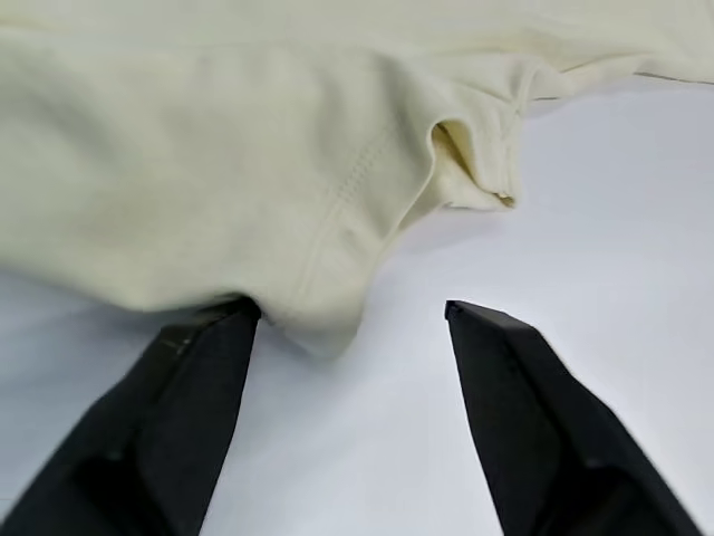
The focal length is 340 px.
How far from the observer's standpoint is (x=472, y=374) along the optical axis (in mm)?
84

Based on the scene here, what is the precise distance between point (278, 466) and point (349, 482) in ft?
0.072

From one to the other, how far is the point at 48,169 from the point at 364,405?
0.335 feet

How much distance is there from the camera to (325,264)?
0.098 meters

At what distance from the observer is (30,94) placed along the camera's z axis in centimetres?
7.5

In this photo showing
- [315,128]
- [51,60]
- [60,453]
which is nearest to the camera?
[60,453]

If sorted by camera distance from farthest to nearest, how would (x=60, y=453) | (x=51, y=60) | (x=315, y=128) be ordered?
(x=315, y=128)
(x=51, y=60)
(x=60, y=453)

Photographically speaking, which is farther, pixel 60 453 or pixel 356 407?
pixel 356 407

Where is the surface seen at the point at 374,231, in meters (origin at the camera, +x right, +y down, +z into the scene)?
(0.006, -0.017, 0.105)

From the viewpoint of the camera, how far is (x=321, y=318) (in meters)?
0.095

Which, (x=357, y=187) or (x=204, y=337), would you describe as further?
(x=357, y=187)

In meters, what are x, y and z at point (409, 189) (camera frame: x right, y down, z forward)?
(0.017, -0.031, 0.107)

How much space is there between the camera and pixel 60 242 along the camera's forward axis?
77mm

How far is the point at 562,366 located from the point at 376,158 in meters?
0.079

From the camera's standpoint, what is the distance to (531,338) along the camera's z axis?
6.7 centimetres

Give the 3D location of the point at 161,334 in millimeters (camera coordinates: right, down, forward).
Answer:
(-37, 9, 65)

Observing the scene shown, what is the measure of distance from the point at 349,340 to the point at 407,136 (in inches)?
2.65

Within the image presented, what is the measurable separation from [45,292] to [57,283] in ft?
0.084

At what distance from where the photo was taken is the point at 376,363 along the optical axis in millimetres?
110

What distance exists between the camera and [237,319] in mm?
83

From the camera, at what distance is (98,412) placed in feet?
0.179

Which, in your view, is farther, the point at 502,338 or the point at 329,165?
the point at 329,165
